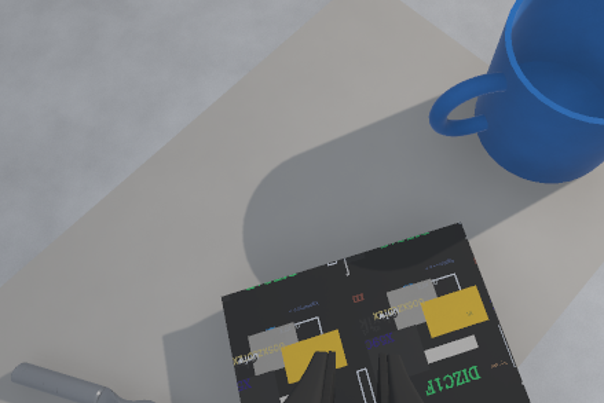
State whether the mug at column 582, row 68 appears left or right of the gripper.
right
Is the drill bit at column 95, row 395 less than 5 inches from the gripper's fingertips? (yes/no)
no
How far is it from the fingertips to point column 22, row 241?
10.6 inches
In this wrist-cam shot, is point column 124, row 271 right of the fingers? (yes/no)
no
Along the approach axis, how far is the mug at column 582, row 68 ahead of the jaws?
7.5 inches
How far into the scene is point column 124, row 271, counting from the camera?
10.7 inches
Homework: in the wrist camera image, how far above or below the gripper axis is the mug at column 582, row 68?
up 3.3 inches
